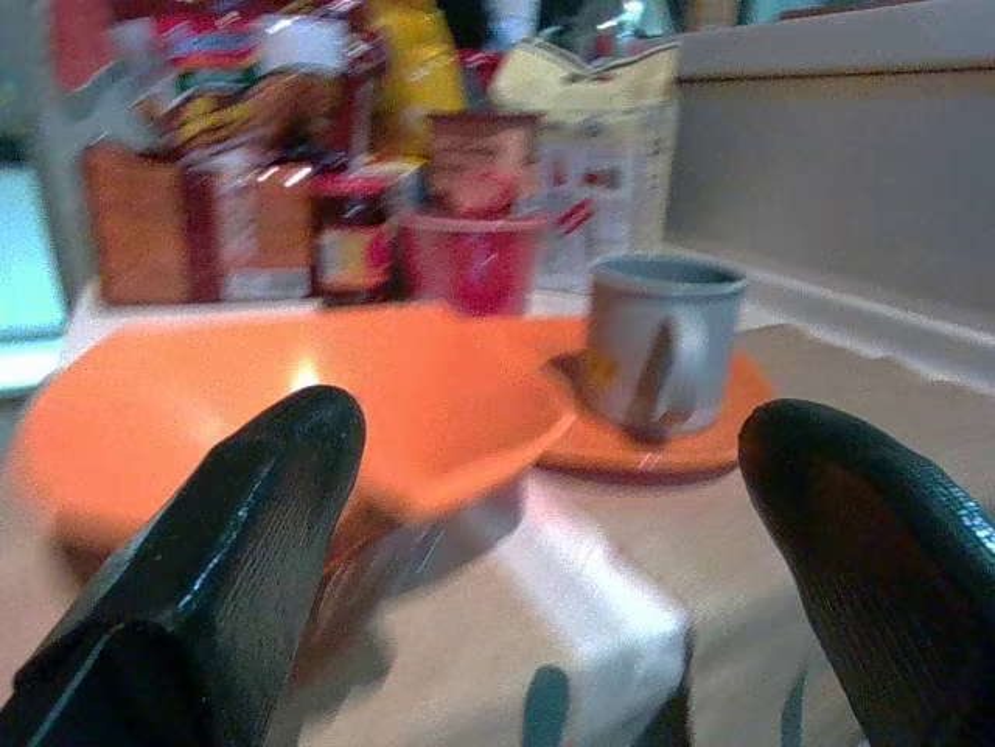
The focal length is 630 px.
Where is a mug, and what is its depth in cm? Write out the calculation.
Pixel: (664, 310)
Edges: (589, 334), (729, 359)
Apparent span = √((729 − 589)² + (359 − 334)²) = 142 px
Real span ≈ 7.3 cm
Distance = focal length × real span ÷ apparent span = 630 × 7.3 ÷ 142 = 32.4 cm
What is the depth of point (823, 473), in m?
0.080
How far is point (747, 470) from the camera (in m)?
0.098
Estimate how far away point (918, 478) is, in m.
0.070
